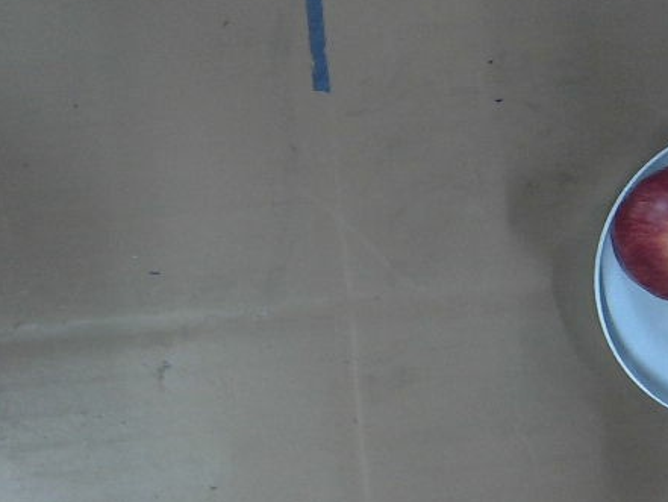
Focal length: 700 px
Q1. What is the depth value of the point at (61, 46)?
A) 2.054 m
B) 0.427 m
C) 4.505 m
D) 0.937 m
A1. B

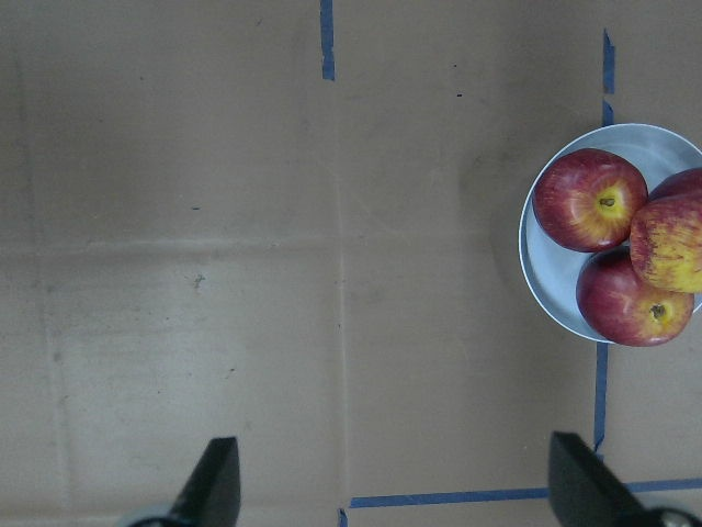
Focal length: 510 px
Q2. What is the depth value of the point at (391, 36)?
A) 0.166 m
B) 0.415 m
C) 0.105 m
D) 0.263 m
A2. B

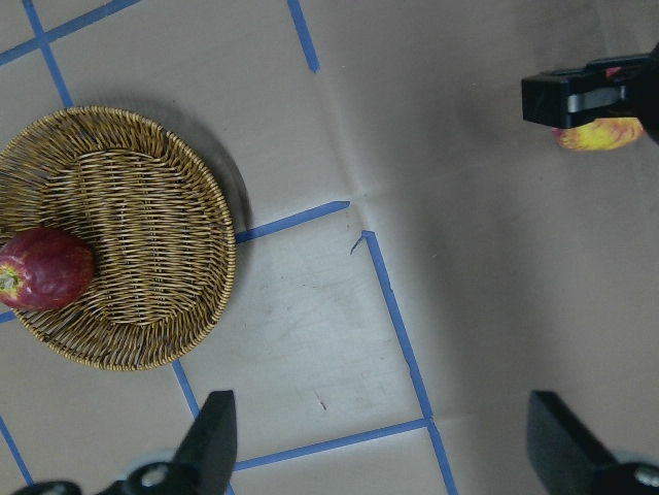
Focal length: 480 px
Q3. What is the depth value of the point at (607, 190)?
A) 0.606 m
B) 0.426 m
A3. B

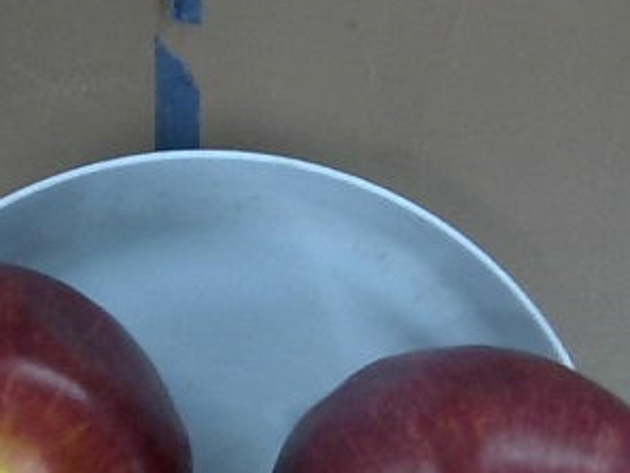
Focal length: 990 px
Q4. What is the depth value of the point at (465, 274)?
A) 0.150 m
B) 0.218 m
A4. B

